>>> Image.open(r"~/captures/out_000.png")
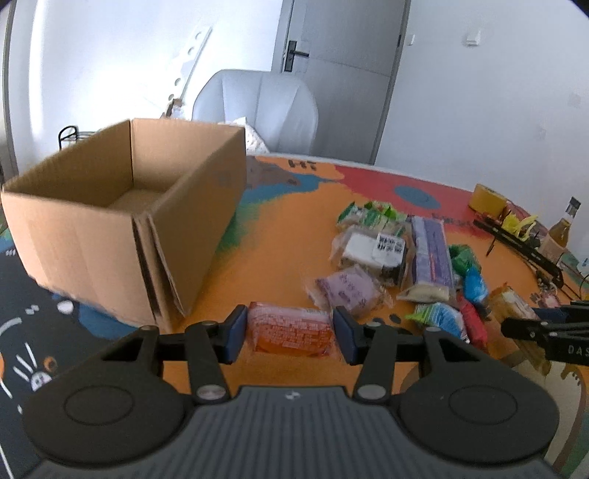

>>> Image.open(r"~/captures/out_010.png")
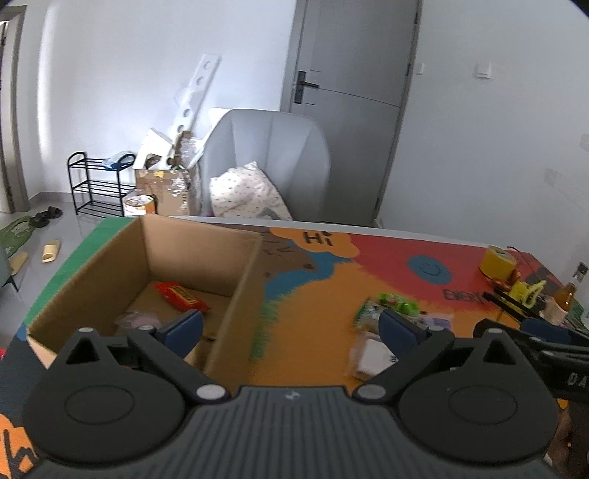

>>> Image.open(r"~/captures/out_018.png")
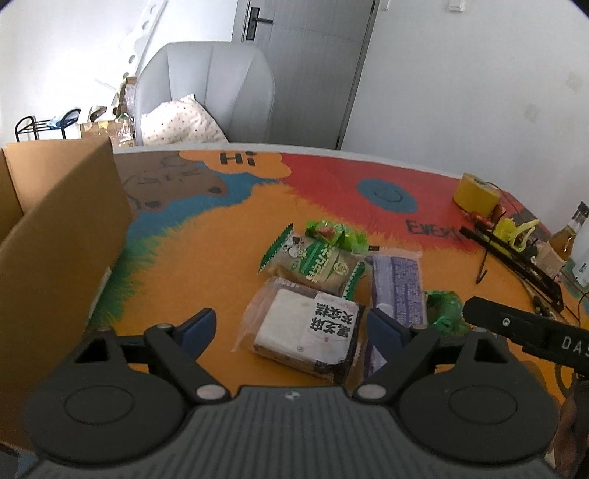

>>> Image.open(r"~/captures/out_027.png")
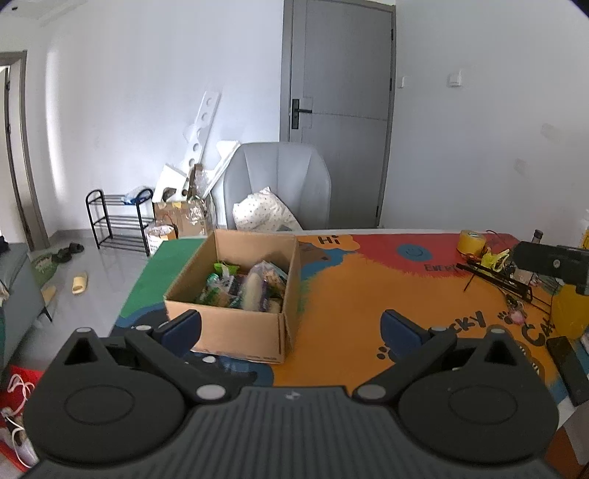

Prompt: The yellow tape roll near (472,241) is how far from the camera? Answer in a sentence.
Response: From the look of it, the yellow tape roll near (472,241) is 620 millimeters from the camera.

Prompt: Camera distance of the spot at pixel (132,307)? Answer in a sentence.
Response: The camera is separated from the spot at pixel (132,307) by 438 millimeters.

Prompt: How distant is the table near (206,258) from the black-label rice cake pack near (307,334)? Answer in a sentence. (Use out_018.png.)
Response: The distance separating the black-label rice cake pack near (307,334) and the table near (206,258) is roughly 115 millimeters.

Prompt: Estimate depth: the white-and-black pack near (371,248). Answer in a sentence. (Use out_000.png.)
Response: Looking through the camera, the white-and-black pack near (371,248) is about 259 millimeters away.

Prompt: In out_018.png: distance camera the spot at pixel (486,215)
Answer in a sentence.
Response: The spot at pixel (486,215) lies at roughly 381 millimeters from the camera.

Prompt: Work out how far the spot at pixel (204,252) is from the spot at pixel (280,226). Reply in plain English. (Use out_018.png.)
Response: Straight-line distance, the spot at pixel (204,252) to the spot at pixel (280,226): 83 millimeters.

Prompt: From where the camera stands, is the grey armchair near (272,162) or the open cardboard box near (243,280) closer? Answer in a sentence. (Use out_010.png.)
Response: Measured from the camera, the closer of the grey armchair near (272,162) and the open cardboard box near (243,280) is the open cardboard box.

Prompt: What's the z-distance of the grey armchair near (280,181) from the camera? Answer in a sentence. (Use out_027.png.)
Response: Measured from the camera, the grey armchair near (280,181) is 1241 millimeters away.

